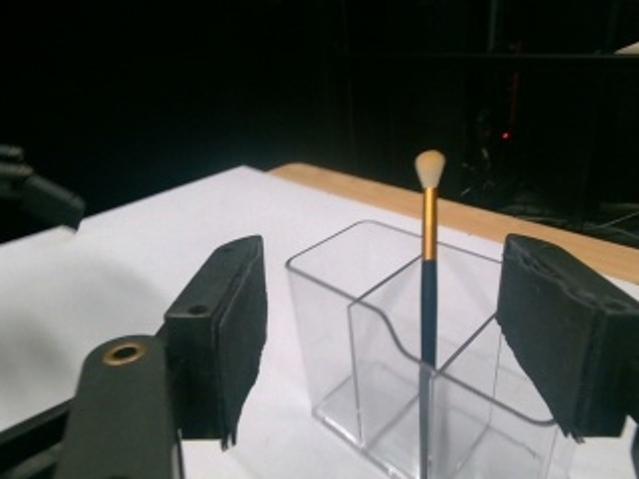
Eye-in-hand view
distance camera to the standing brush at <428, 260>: 20.5 centimetres.
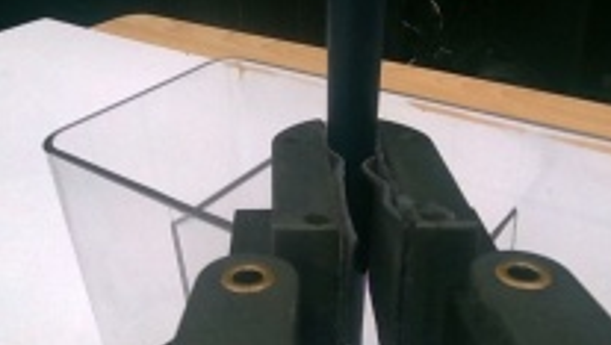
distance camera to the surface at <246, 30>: 158.3 centimetres.
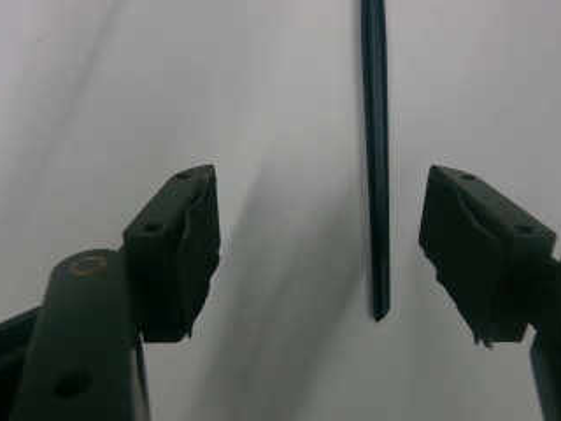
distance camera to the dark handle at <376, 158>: 12.5 centimetres.
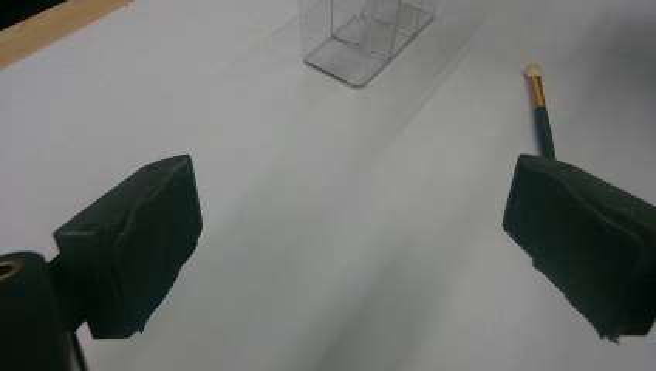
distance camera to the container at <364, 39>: 22.7 centimetres.
